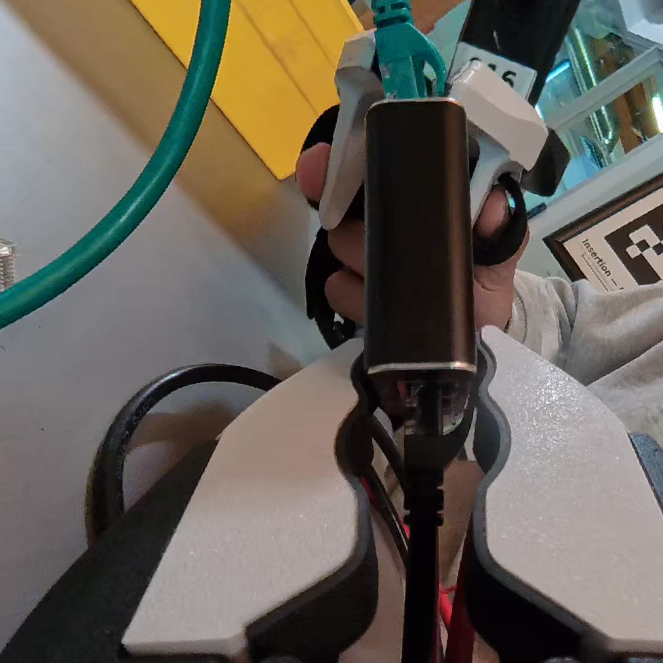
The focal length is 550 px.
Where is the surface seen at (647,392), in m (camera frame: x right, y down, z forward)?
(0.220, 0.043, 0.341)

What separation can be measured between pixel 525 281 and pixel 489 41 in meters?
0.20

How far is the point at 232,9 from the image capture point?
0.35 metres

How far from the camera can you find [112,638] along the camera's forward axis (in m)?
0.07

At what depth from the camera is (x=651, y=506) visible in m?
0.07

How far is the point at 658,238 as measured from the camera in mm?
842

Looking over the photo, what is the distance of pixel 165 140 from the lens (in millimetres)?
132

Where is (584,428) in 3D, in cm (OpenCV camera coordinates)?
(4.5, 1.7, 8.8)

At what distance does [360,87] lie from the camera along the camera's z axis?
0.527 feet

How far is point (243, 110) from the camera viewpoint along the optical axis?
1.274ft

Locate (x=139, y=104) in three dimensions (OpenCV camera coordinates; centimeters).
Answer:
(-8.4, -10.3, 29.0)

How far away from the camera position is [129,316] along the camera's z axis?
18.8 cm

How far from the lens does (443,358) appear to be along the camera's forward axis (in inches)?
3.71
